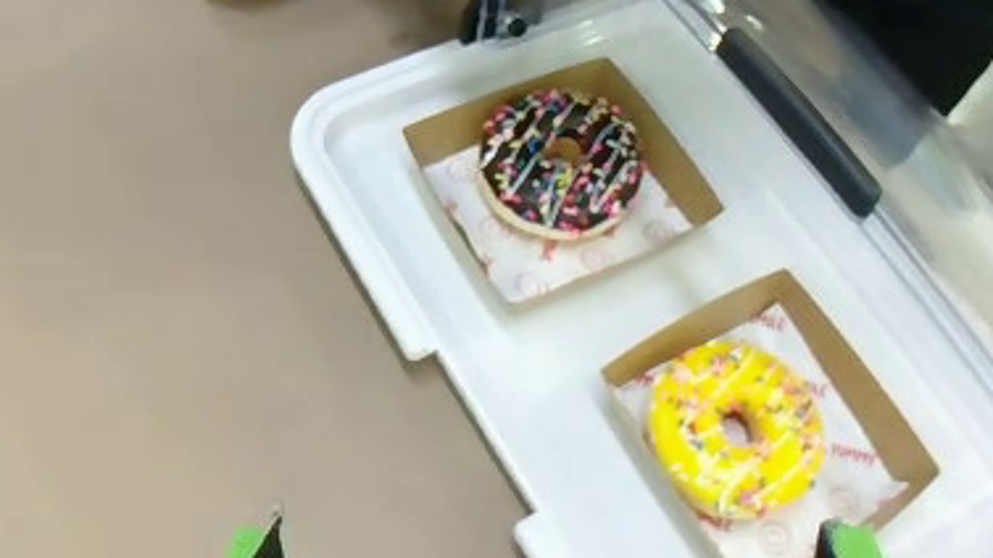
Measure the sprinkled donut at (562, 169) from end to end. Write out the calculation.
Physical size ~ 9.2 cm
Opposite edges: (480, 165), (644, 165)
Apparent size = 644 - 480 = 164 px
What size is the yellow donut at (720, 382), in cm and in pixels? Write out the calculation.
Physical size ~ 9.0 cm
Opposite edges: (696, 347), (776, 507)
Apparent size = sqrt((776 - 696)**2 + (507 - 347)**2) = 179 px
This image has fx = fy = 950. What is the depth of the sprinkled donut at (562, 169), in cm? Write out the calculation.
Distance = focal length * physical size / apparent size = 950 * 9.2 / 164 = 53.3 cm
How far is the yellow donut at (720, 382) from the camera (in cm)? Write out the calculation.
Distance = focal length * physical size / apparent size = 950 * 9.0 / 179 = 47.8 cm
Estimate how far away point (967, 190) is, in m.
0.368
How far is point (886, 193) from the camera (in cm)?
34.3
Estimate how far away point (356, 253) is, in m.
0.497
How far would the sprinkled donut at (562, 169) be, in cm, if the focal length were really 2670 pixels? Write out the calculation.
Distance = focal length * physical size / apparent size = 2670 * 9.2 / 164 = 149.8 cm
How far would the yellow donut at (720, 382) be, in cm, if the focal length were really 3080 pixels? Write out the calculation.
Distance = focal length * physical size / apparent size = 3080 * 9.0 / 179 = 154.9 cm
